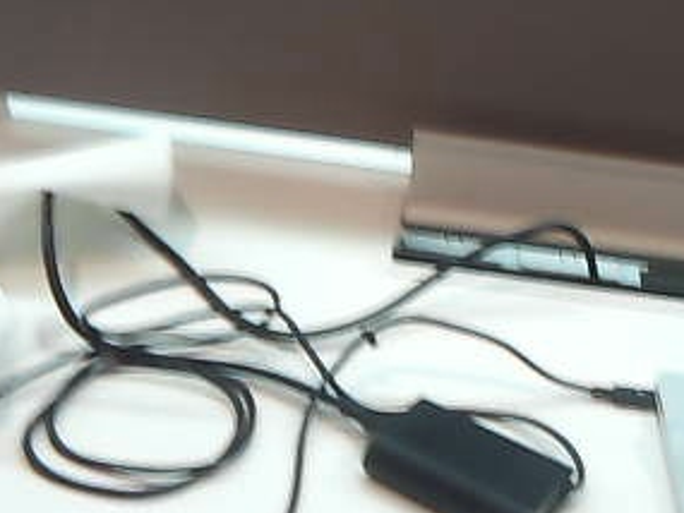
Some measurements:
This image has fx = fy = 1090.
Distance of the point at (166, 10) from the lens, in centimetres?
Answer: Roughly 79 cm.
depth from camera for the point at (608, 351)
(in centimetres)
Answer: Roughly 64 cm.
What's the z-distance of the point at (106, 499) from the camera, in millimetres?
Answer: Roughly 518 mm.
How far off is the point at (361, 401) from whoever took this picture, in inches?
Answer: Roughly 23 in.
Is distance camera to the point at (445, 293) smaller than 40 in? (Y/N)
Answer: Y.
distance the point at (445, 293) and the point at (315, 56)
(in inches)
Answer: Roughly 8 in.
